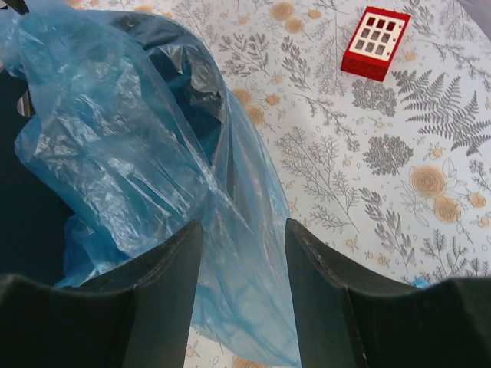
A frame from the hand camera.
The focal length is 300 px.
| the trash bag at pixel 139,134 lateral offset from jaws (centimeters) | left 5 |
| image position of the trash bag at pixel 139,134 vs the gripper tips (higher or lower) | higher |
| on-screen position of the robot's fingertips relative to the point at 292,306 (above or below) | above |
